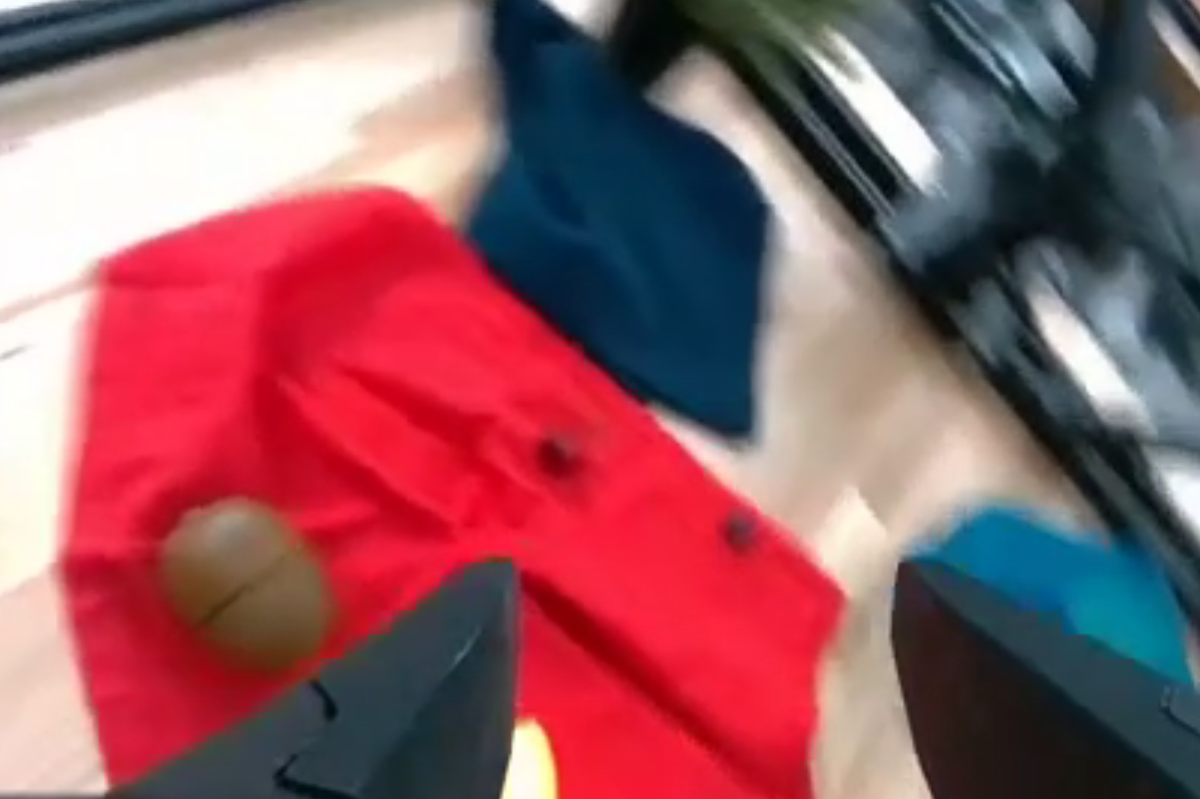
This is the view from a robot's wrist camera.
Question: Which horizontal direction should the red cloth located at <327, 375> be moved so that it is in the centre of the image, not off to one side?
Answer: right

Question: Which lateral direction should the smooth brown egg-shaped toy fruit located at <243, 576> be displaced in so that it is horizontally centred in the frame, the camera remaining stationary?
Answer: right

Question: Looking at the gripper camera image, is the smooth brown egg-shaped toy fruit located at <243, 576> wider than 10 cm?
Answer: nope

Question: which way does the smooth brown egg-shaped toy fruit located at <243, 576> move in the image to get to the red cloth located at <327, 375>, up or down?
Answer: up

